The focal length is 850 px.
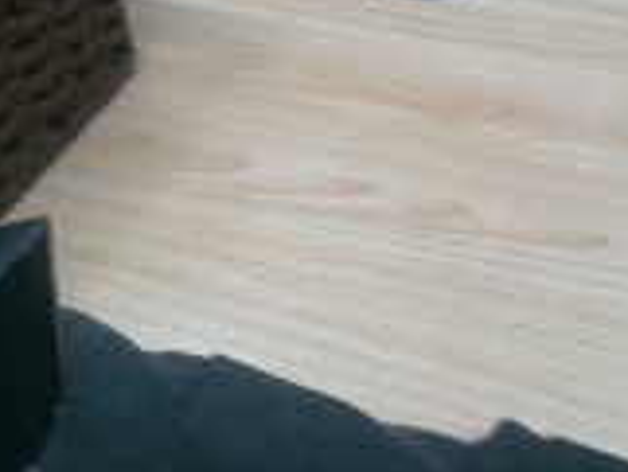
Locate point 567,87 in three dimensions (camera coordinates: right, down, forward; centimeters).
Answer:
(10.5, -6.2, 35.2)

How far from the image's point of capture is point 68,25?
0.320 meters

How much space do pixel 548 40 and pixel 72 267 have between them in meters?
0.230

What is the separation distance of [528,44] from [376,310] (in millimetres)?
171

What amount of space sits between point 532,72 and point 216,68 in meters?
0.137

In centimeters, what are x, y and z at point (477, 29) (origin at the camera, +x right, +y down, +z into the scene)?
(7.5, -9.5, 38.9)

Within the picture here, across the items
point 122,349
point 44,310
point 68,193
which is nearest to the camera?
point 44,310

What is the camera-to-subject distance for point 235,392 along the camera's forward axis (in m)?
0.199

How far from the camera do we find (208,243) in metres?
0.295

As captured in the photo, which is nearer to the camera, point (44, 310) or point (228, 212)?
point (44, 310)

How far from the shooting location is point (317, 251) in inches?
11.41

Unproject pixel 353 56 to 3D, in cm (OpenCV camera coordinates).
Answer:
(1.7, -8.0, 37.7)

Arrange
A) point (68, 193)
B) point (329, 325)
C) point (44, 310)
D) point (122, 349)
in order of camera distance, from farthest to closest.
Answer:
1. point (68, 193)
2. point (329, 325)
3. point (122, 349)
4. point (44, 310)

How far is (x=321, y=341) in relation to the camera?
0.262 meters

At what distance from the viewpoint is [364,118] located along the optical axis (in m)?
0.343

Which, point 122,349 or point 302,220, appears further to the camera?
point 302,220

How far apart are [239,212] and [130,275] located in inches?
1.80

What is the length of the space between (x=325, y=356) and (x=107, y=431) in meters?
0.091

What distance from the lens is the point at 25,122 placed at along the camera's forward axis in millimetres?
307

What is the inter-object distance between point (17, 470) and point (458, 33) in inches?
13.40

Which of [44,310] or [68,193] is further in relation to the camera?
[68,193]

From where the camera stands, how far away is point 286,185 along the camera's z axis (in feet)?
1.032

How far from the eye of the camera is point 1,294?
80mm
